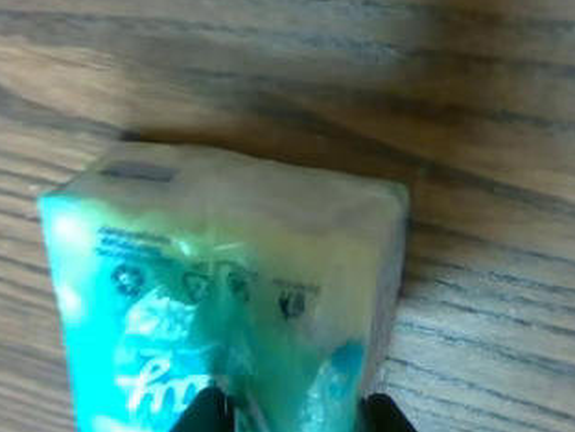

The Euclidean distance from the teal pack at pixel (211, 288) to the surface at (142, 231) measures 1.2cm.
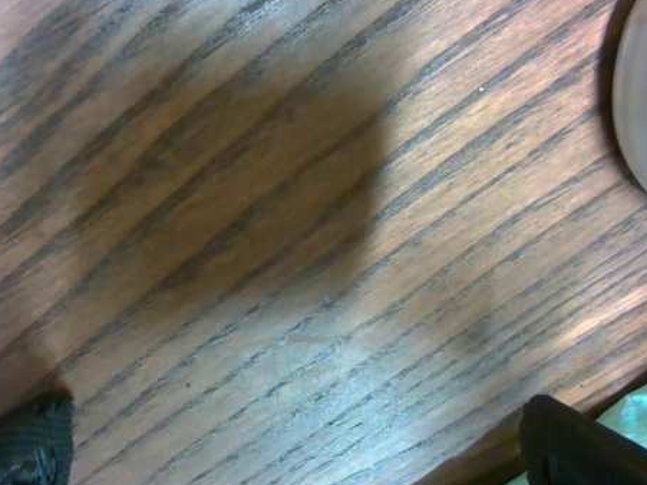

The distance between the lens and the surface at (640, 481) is 6.5cm.
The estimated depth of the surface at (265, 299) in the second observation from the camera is 9.5cm.
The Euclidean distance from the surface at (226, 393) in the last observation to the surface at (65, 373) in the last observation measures 3.3cm.
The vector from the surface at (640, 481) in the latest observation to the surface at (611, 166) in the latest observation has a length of 6.4cm.
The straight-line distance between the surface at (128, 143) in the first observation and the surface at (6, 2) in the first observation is 3.0cm.
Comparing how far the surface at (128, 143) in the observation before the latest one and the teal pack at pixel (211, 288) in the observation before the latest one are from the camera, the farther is the surface at (128, 143) in the observation before the latest one.
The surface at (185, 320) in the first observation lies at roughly 8.6cm from the camera.
